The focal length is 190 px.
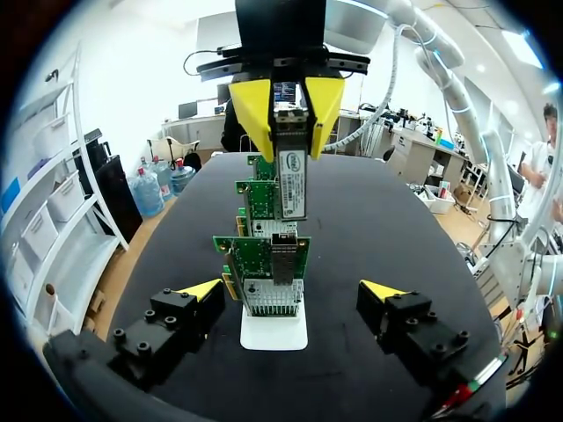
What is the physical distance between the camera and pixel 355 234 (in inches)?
13.54

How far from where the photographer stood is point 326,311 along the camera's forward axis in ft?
0.722

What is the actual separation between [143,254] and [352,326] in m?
0.372

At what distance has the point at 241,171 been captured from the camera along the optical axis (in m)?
0.540

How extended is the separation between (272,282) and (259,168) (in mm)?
157

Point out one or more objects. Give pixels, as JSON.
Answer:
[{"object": "optical module", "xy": [292, 180]}]

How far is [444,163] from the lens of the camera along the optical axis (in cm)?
169.2

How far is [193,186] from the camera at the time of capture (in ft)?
1.518

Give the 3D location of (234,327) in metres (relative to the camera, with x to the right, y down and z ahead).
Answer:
(-0.070, 0.142, 0.194)

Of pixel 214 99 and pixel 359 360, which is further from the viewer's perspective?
pixel 214 99

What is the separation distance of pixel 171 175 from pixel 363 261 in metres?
1.665

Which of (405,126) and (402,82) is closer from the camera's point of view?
(405,126)

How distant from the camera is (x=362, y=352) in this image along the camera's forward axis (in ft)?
0.554

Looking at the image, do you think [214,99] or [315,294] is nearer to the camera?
[315,294]

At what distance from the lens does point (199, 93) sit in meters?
2.325

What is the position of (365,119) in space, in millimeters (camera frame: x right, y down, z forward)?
(1032, -1316, 2145)

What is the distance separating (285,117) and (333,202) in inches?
13.60

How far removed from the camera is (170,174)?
5.237ft
